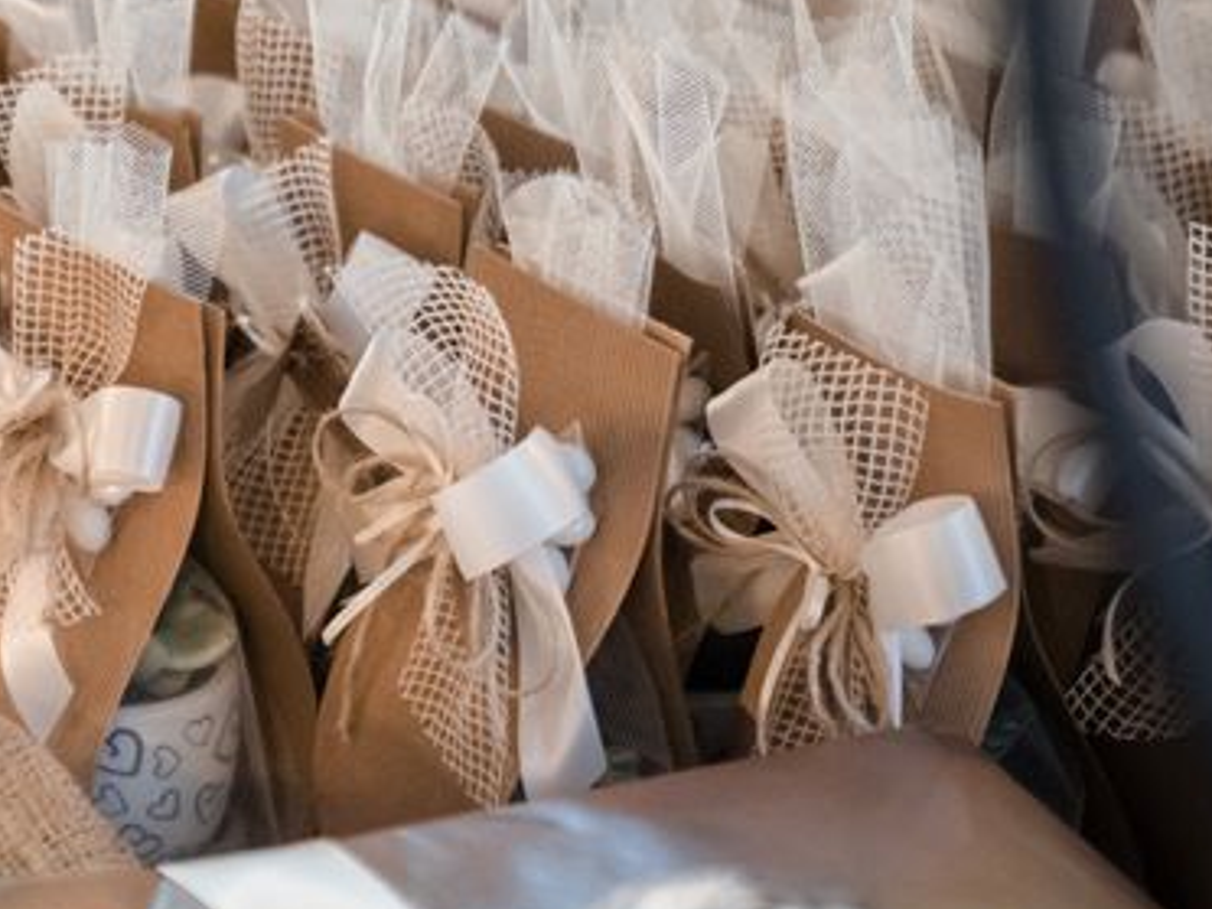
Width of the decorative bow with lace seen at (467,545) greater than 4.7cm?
yes

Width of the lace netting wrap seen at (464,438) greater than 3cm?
yes

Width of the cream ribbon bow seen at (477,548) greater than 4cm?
yes

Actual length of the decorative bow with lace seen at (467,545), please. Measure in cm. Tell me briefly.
Approximately 12.7cm.

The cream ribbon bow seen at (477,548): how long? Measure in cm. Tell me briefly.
11.5cm end to end.

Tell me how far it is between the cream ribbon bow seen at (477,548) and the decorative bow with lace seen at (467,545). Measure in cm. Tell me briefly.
Close to 0.3cm.

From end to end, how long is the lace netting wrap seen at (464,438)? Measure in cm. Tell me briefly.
12.7cm or so.

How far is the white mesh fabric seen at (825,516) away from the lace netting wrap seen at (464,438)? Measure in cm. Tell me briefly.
About 8.7cm apart.

